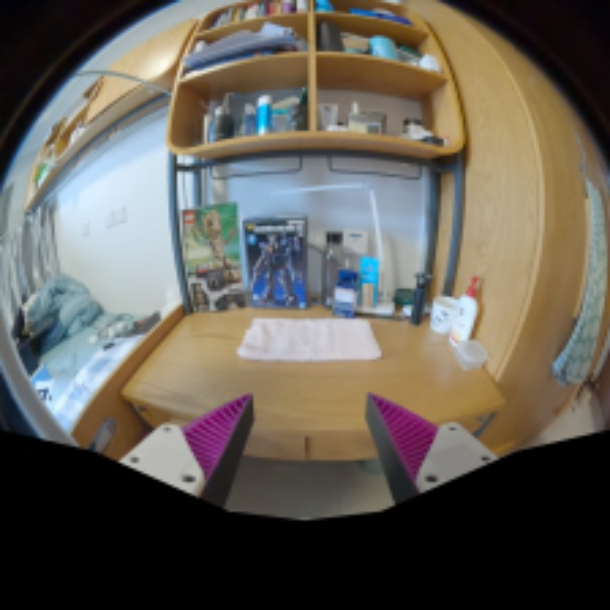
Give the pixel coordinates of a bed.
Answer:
(66, 333)

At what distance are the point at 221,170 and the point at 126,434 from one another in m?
0.937

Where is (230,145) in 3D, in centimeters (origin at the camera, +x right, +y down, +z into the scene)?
(-20.5, -43.0, 51.7)

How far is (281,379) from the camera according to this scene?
1.654 feet

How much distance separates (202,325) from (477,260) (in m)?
0.855

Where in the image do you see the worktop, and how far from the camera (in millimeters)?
[306, 404], 440 millimeters

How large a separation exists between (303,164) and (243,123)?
0.981ft

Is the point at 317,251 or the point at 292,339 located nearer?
the point at 292,339

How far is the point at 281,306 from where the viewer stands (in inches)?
31.91

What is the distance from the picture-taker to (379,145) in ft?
1.710

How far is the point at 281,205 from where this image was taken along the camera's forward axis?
826mm

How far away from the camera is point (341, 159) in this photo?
727mm

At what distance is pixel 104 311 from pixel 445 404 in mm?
1779

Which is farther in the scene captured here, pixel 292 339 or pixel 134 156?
pixel 134 156

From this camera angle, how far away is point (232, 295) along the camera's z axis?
2.628 ft

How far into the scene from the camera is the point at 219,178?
2.590ft

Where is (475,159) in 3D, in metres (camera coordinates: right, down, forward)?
(0.470, -0.401, 0.428)

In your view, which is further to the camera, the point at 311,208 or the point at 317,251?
the point at 317,251

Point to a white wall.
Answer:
[110,205]

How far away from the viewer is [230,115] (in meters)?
0.499
